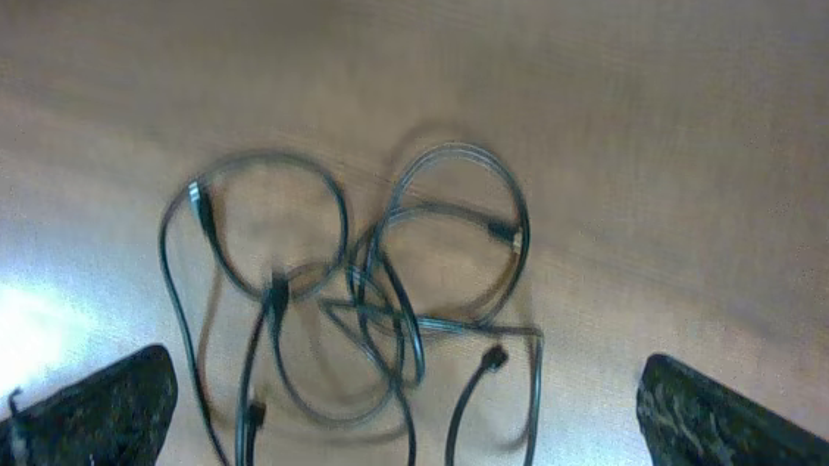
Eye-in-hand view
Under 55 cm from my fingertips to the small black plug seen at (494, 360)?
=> Yes
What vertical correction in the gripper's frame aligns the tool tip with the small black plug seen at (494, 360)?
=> Down: 19.2 cm
